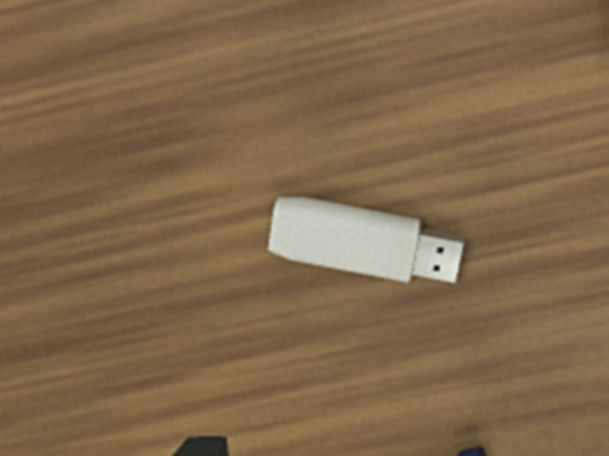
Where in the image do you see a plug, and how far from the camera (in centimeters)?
[362,240], 24.2 centimeters

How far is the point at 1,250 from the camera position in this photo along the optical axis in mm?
273

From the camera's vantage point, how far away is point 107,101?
248mm

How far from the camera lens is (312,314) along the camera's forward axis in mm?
263

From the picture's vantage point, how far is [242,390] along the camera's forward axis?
27.8 centimetres

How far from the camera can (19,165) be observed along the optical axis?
0.855 feet

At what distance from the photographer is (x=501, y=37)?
22.1 cm
